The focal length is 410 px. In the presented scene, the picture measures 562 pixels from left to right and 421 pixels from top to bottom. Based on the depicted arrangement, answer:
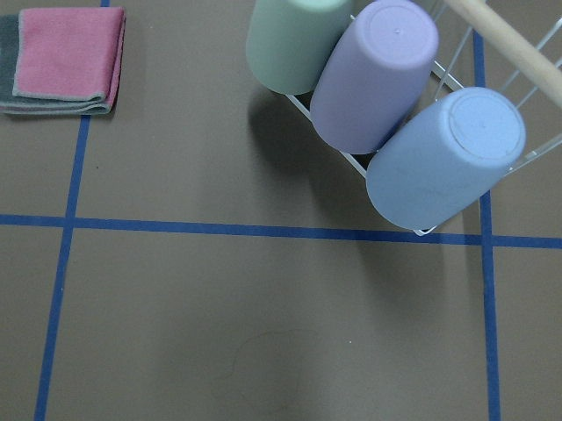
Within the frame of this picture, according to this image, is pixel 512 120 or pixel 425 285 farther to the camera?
pixel 425 285

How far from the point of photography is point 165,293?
381 millimetres

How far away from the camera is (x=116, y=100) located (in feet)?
1.376

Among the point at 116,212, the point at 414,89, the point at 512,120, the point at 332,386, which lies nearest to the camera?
the point at 512,120

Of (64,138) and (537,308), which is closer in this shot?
(537,308)

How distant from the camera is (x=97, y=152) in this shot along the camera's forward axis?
40.9 cm

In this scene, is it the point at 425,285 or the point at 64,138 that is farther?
the point at 64,138

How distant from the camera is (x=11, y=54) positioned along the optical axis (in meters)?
0.424

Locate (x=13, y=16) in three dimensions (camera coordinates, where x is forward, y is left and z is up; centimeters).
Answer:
(43.5, 28.9, 20.9)

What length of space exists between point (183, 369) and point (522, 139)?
1.062 ft

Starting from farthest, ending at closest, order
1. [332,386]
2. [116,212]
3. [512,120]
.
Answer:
[116,212]
[332,386]
[512,120]

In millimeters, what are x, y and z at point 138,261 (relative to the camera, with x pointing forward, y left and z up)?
(387, 137, -51)

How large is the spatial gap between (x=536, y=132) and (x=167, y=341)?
1.326 feet

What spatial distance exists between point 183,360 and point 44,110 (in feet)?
0.950

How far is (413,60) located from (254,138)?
19.2cm

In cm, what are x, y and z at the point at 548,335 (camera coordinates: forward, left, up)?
(36.0, -23.9, -11.3)

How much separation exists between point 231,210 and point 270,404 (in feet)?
0.590

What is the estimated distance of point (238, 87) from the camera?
41.6cm

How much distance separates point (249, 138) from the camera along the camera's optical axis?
40.5 cm

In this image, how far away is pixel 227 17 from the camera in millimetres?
431

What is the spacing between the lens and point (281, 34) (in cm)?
28.8

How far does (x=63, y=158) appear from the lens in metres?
0.410

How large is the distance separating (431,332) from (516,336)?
7.5 centimetres
